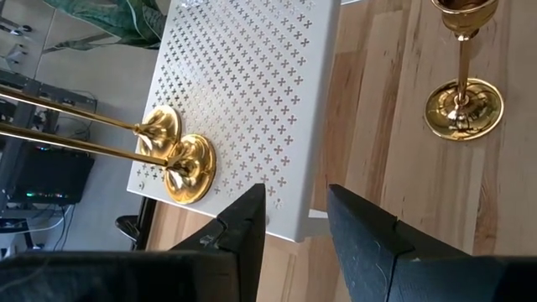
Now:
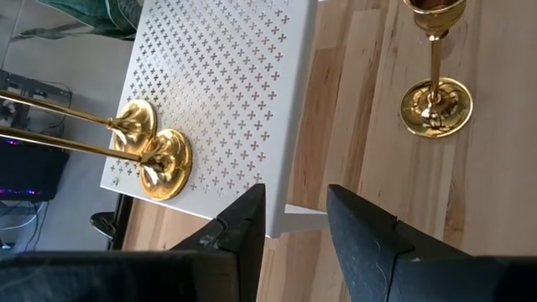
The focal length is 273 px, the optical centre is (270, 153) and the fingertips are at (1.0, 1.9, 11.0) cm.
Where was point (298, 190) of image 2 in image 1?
[320, 193]
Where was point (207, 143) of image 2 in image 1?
[231, 147]
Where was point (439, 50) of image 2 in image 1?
[468, 50]
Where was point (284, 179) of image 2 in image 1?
[309, 183]
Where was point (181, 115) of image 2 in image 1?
[205, 120]
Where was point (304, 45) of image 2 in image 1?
[328, 49]
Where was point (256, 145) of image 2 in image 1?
[279, 149]
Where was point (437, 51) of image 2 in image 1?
[466, 51]
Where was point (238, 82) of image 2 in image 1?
[261, 87]
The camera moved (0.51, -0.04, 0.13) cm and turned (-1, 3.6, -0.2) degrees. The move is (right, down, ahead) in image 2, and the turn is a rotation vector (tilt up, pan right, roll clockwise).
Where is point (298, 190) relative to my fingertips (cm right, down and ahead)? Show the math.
Match in image 1: (320, 193)
Lens distortion: small
Without the rotation = (320, 193) rotated by (1, -3.6, 0.2) degrees = (302, 188)
Disparity in x = 302 − 298 = 4 px, too small to triangulate
Depth by eye ≈ 36.2 cm
Right of the camera = (x − centre x) × depth ÷ focal length = (298 − 270) × 36.2 ÷ 273 = 3.7 cm
Down from the camera = (y − centre y) × depth ÷ focal length = (190 − 153) × 36.2 ÷ 273 = 4.9 cm
Offset = (right, down, depth) − fingertips = (3.7, 4.9, 36.2) − (1.0, 1.9, 11.0) = (2.7, 3.0, 25.2) cm
Between the fingers? no
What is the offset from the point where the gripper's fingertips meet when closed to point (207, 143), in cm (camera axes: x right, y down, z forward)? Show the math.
Match in image 1: (231, 147)
Lens distortion: small
Without the rotation = (231, 147) rotated by (1, -3.6, 0.2) degrees = (213, 142)
Disparity in x = 213 − 207 = 6 px, too small to triangulate
Depth by eye ≈ 24.0 cm
Right of the camera = (x − centre x) × depth ÷ focal length = (207 − 270) × 24.0 ÷ 273 = -5.5 cm
Down from the camera = (y − centre y) × depth ÷ focal length = (143 − 153) × 24.0 ÷ 273 = -0.9 cm
Offset = (right, down, depth) − fingertips = (-5.5, -0.9, 24.0) − (1.0, 1.9, 11.0) = (-6.5, -2.8, 13.0) cm
Between the fingers? no
